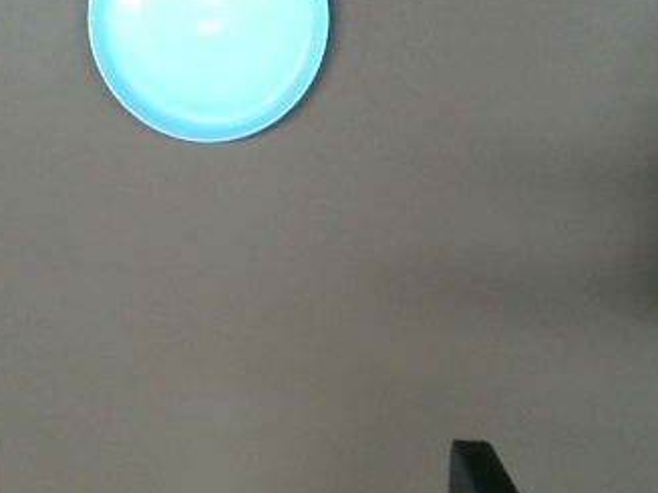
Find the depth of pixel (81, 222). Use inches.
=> Approximately 25.0 in.
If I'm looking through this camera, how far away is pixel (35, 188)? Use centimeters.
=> Approximately 62.9 cm.
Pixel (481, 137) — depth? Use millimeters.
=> 610 mm or so.
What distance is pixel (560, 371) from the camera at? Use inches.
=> Estimated at 25.8 in.
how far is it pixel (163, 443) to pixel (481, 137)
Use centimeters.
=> Looks like 37.3 cm.
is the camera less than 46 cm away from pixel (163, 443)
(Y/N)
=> N
